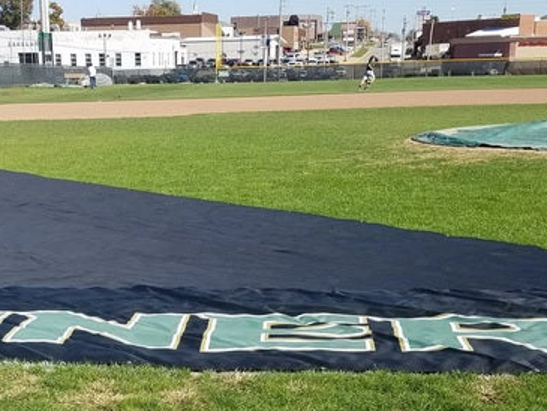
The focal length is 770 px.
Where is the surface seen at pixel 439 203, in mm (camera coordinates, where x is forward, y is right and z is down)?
(10448, 2149, -21)

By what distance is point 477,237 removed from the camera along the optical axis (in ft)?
27.7

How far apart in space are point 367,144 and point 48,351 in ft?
41.7

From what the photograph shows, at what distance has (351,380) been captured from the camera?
193 inches

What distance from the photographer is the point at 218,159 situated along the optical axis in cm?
1505

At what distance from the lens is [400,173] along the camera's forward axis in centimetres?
1311

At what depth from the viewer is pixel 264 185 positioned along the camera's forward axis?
12.0 metres

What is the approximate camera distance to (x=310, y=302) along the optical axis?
6.37 metres

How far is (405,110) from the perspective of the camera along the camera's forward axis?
27.7 m

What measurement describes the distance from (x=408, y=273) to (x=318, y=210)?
2.93 m

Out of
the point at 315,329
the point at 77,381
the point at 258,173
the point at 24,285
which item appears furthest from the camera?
the point at 258,173

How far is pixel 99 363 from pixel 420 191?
7125 millimetres

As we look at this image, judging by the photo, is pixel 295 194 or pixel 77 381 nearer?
pixel 77 381

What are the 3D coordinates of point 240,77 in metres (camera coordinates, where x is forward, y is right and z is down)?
(57.77, -2.52, -9.46)

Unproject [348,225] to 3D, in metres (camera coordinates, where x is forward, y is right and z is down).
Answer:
(9.07, 0.85, 0.24)

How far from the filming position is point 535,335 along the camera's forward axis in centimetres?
563

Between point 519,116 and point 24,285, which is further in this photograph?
point 519,116

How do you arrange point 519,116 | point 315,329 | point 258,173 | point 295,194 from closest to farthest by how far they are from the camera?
point 315,329 < point 295,194 < point 258,173 < point 519,116

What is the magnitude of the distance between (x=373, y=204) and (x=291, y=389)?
580 cm

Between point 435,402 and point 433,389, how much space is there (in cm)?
20

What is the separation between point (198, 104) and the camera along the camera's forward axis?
33862 mm

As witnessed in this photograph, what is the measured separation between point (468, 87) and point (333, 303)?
36.9 meters
